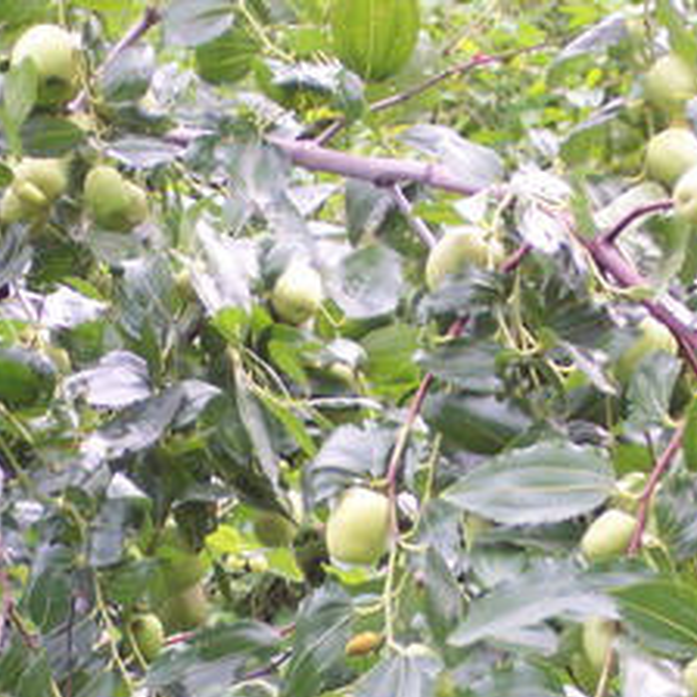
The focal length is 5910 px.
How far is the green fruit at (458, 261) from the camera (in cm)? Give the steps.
Edge pixels: (424, 269), (499, 243)
True size ≈ 3.1 cm
Apparent size = √((499 − 424)² + (269 − 243)²) = 79 px
Distance from the camera = focal length × true size / apparent size = 5910 × 3.1 / 79 = 231.9 cm
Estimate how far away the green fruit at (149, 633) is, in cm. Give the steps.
Edge pixels: (146, 612), (146, 659)
True size ≈ 1.9 cm
Apparent size = 659 − 612 = 47 px
Distance from the camera = focal length × true size / apparent size = 5910 × 1.9 / 47 = 238.9 cm
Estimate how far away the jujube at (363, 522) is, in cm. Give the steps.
Edge pixels: (359, 487), (359, 566)
True size ≈ 3.0 cm
Apparent size = 566 − 487 = 79 px
Distance from the camera = focal length × true size / apparent size = 5910 × 3.0 / 79 = 224.4 cm
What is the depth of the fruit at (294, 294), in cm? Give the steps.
Edge pixels: (297, 262), (297, 326)
True size ≈ 2.5 cm
Apparent size = 326 − 262 = 64 px
Distance from the camera = focal length × true size / apparent size = 5910 × 2.5 / 64 = 230.9 cm
